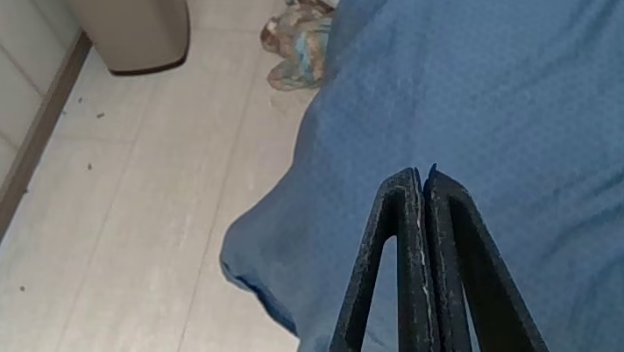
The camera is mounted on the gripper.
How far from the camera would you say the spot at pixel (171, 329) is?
1.12 m

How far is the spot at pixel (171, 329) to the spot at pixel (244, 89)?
0.57 m

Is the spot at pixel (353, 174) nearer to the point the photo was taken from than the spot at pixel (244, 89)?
yes

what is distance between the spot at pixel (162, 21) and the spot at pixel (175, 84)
0.16 m

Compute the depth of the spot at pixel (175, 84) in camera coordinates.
1.41 m

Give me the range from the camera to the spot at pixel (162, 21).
1.30 m

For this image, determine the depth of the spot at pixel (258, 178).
1.26 m

